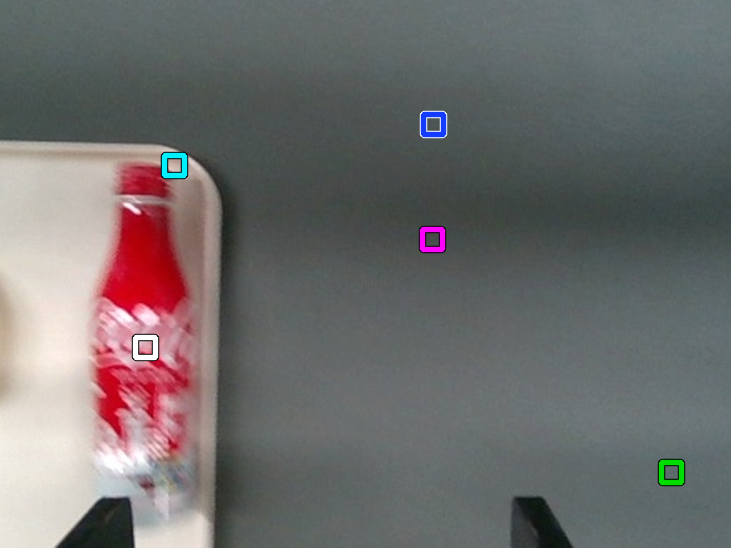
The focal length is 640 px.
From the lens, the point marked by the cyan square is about 367 mm away.
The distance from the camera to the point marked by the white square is 325 mm.
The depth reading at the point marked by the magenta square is 372 mm.
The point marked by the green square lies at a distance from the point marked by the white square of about 304 mm.
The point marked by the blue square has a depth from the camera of 373 mm.
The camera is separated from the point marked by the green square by 371 mm.
